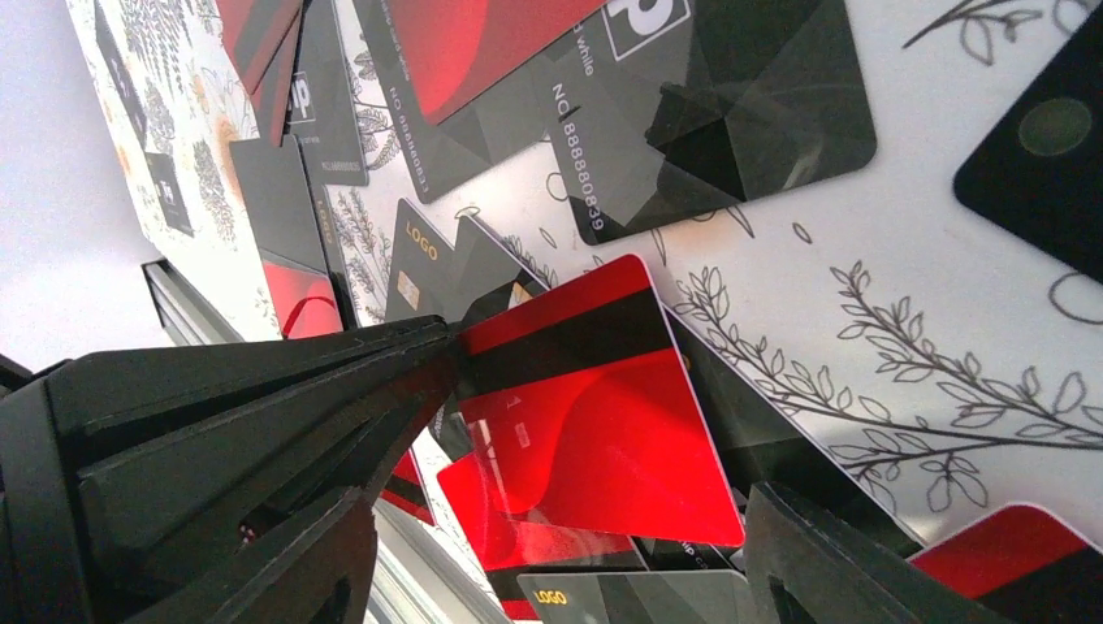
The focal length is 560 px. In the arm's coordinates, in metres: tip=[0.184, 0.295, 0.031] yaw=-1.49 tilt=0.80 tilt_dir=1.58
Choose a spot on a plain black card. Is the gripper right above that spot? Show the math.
Plain black card: pixel (1028, 182)
Where the gripper would land: (644, 461)
Error right in the image ≈ 0.046 m
Error up in the image ≈ 0.057 m
Image right, in the arm's axes = (cos(yaw), sin(yaw)) = (cos(-1.49), sin(-1.49)) = (0.081, -0.997)
Image up, in the arm's axes = (-sin(yaw), cos(yaw)) = (0.997, 0.081)
Move = error right * image right + error up * image up = 0.046 * (0.081, -0.997) + 0.057 * (0.997, 0.081) = (0.061, -0.041) m
Target = tip + move = (0.184, 0.295) + (0.061, -0.041) = (0.245, 0.254) m
Distance to move = sqrt(0.061^2 + (-0.041)^2) = 0.073 m
Lined up (within 0.02 m)? 0.073 >= 0.02, so no
